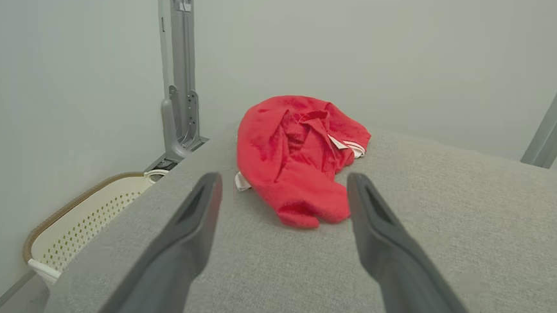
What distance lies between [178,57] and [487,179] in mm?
827

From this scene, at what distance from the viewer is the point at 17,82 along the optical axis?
46.8 centimetres

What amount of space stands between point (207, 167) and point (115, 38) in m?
0.43

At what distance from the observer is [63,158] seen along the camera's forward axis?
585 millimetres

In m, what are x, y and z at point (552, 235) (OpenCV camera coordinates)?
(0.301, 0.087, 0.337)

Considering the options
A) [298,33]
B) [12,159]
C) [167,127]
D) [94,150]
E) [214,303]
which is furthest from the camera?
[167,127]

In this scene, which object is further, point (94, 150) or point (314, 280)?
point (94, 150)

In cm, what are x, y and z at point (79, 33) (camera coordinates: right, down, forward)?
(-36.5, -22.7, 56.4)

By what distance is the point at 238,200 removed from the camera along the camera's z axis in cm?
35.3

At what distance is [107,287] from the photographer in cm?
26.4

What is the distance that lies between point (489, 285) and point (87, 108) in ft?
2.30

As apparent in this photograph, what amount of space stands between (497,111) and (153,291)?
925mm

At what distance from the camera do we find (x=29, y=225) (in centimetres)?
53.7

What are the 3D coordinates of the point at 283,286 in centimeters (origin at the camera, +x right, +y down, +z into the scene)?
(0.4, 11.2, 26.5)

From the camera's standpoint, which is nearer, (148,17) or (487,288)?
(487,288)

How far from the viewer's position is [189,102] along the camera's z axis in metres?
1.02

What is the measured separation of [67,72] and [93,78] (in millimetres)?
64

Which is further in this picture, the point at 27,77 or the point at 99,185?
the point at 99,185

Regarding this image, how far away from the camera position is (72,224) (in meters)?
0.61

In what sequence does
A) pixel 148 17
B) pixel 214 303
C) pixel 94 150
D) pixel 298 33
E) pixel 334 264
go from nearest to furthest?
1. pixel 214 303
2. pixel 334 264
3. pixel 94 150
4. pixel 148 17
5. pixel 298 33

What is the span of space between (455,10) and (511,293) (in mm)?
665

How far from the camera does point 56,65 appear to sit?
1.747 feet

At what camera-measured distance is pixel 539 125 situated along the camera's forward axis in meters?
0.76
